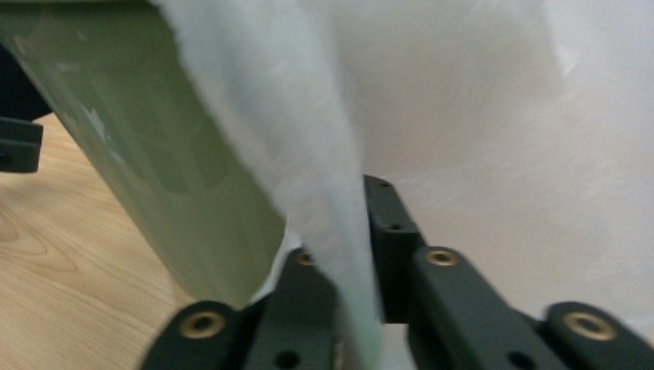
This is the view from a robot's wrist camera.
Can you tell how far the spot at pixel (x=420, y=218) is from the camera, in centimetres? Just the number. 27.2
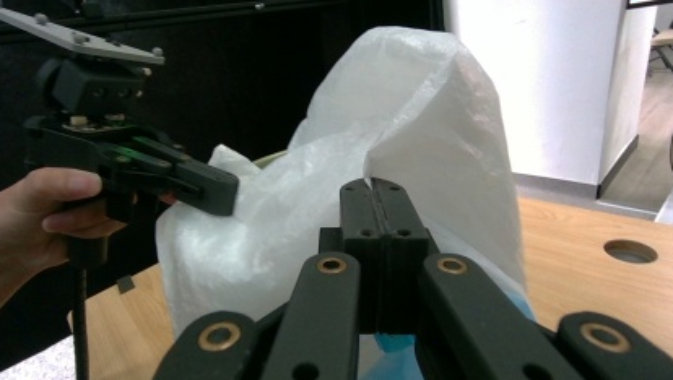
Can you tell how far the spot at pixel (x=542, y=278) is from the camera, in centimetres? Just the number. 40.2
